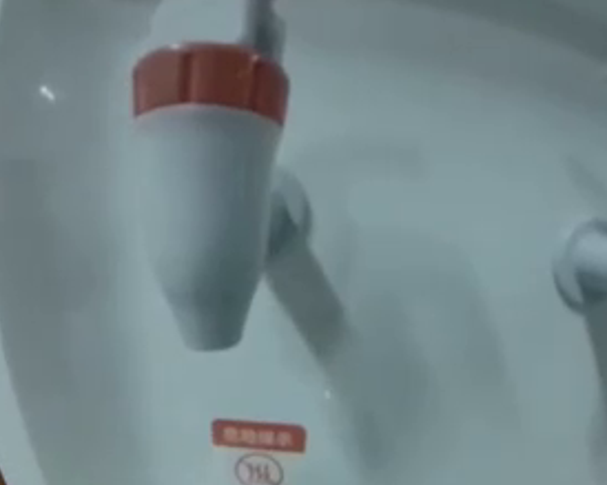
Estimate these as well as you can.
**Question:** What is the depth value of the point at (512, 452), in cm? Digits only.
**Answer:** 9.3

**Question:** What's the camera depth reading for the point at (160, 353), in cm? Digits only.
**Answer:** 10.0

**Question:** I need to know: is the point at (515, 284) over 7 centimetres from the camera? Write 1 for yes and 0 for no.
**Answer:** 1

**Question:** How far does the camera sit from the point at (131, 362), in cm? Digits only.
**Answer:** 9.8

